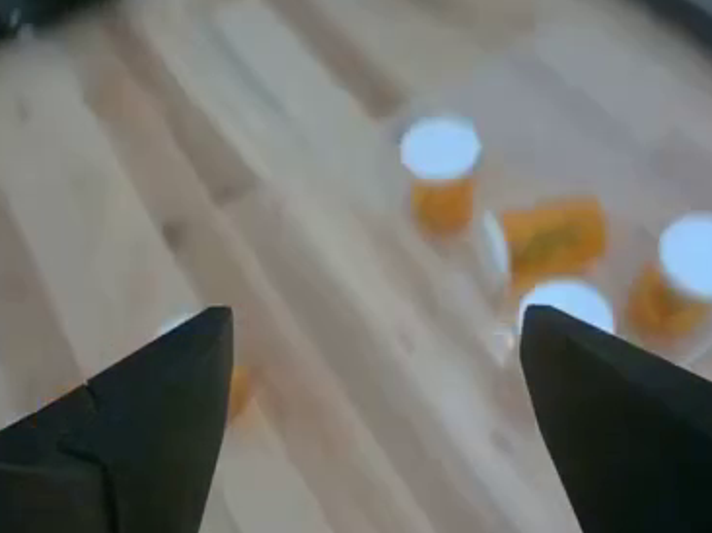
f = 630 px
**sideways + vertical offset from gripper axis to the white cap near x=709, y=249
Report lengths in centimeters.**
18.2 right and 6.7 down

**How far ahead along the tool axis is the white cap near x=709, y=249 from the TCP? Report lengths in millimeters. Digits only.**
192

